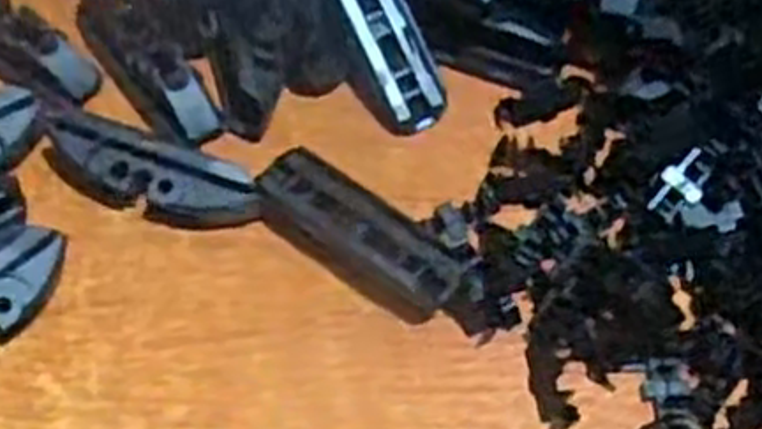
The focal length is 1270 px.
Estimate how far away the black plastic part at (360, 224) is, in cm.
40.2
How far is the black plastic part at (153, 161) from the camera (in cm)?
40.6
